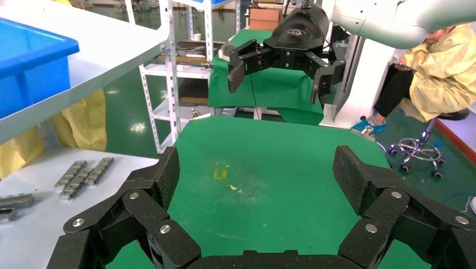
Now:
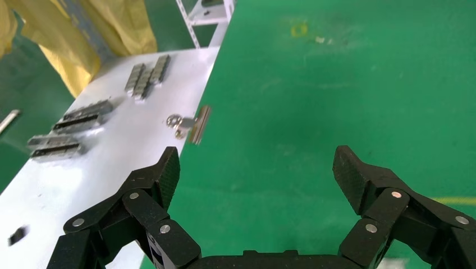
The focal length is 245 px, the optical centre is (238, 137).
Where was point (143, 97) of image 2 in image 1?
[71, 198]
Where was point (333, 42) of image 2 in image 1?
[242, 193]
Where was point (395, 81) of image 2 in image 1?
[276, 242]
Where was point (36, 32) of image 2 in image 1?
out of view
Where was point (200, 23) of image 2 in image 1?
[162, 118]
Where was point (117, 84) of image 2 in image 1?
[49, 177]
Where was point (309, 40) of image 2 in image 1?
[225, 185]
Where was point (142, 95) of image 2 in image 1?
[70, 195]
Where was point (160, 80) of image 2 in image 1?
[95, 182]
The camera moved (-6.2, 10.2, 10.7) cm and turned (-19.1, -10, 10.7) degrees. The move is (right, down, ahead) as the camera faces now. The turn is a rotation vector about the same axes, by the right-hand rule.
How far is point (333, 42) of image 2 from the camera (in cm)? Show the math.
In image 1: (242, 193)
Lens distortion: small
Corrected for the turn = (242, 193) rotated by (19.1, 10, -10.7) degrees = (288, 105)
Disparity in y = 105 − 42 = 63 px
Pixels from centre = 105 − 137 = -32 px
Depth = (focal length × move down − pixels from centre × move ahead) ÷ disparity = (245 × 10.2 − (-32) × 10.7) ÷ 63 = (2499 − (-342.4)) ÷ 63 = 2841.4 ÷ 63 = 45.1 cm
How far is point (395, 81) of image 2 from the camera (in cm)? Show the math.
In image 1: (276, 242)
Lens distortion: small
Corrected for the turn = (276, 242) rotated by (19.1, 10, -10.7) degrees = (328, 145)
Disparity in x = 328 − 395 = -67 px
Pixels from centre = 328 − 238 = 90 px
Depth = (focal length × move right − pixels from centre × move ahead) ÷ disparity = (245 × (-6.2) − 90 × 10.7) ÷ (-67) = (-1519 − 963) ÷ (-67) = -2482 ÷ (-67) = 37.0 cm
